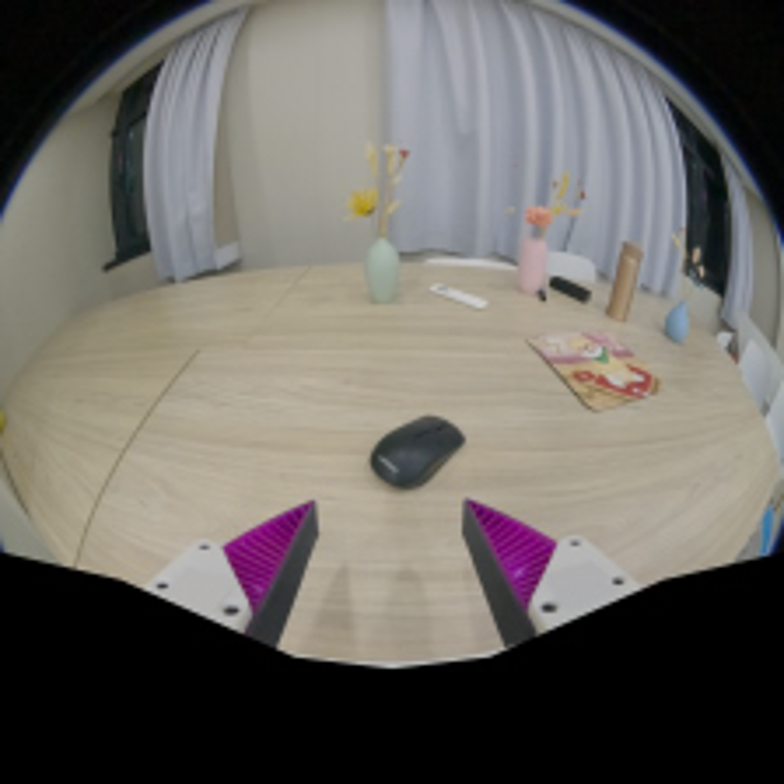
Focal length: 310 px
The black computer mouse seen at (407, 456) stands 3.2 centimeters high.
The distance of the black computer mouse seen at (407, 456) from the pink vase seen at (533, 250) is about 61.4 centimeters.
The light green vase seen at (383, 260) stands 12.4 centimeters high.
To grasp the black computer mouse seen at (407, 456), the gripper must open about 5.5 centimeters.
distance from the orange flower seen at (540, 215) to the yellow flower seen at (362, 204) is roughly 39.0 centimeters
